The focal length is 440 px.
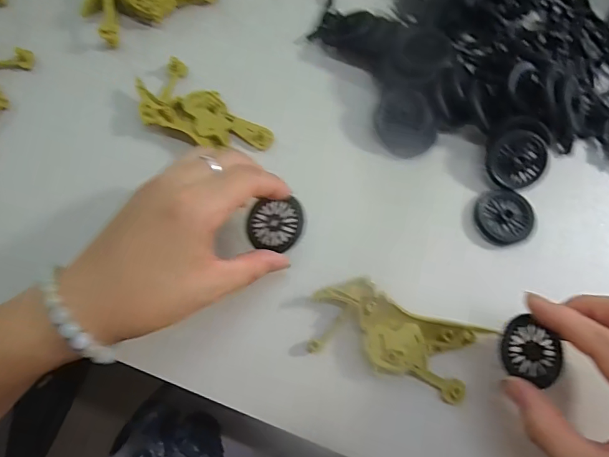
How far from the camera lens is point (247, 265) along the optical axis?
9.32 inches

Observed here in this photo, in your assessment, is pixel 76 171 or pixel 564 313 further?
pixel 76 171

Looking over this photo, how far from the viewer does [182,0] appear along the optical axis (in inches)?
12.67

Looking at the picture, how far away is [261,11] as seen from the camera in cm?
33.4

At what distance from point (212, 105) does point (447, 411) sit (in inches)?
9.56

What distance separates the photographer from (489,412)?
27.0 cm

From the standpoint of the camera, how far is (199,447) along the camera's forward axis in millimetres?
415

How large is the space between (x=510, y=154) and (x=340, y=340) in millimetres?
166

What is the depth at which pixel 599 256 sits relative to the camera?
300 millimetres

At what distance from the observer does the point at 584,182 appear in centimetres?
31.3

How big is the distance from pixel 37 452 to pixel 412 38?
1064mm

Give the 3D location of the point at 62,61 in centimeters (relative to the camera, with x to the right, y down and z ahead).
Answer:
(-18.3, -12.6, 31.7)

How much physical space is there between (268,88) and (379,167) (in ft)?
0.325

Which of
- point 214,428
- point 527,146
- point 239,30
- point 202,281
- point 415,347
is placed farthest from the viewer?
point 214,428

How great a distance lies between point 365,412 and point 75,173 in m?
0.247

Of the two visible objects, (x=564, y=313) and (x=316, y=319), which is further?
(x=316, y=319)

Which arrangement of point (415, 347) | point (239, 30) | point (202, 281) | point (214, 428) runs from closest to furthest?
point (202, 281) → point (415, 347) → point (239, 30) → point (214, 428)

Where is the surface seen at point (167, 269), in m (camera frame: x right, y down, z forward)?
(-0.063, 0.018, 0.198)

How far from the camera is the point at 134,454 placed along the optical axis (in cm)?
41.9

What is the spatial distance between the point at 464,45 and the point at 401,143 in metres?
0.095

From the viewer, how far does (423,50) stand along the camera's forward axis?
0.296 m

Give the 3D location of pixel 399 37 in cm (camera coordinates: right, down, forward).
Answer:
(6.4, -13.0, 30.0)
